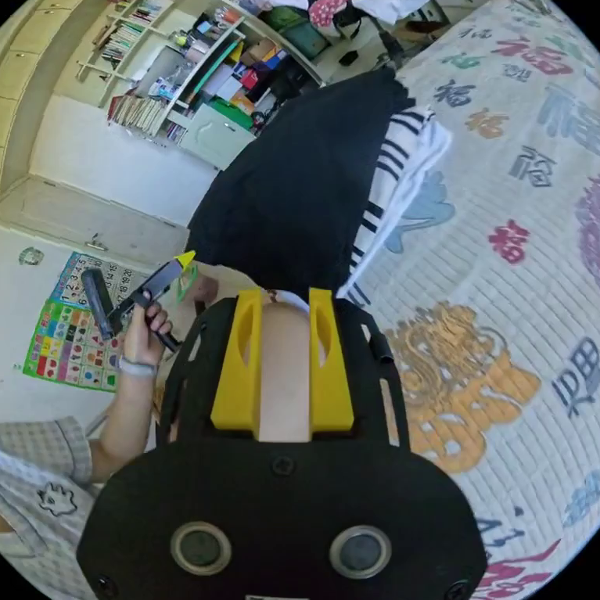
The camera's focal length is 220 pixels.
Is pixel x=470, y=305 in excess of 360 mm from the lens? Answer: Nope.
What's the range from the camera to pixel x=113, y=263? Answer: About 1191 mm.
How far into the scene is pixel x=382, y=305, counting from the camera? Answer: About 256 mm.
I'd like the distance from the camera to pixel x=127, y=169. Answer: About 1419 mm.
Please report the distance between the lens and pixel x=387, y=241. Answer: About 266 mm.
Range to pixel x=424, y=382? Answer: About 206 mm.
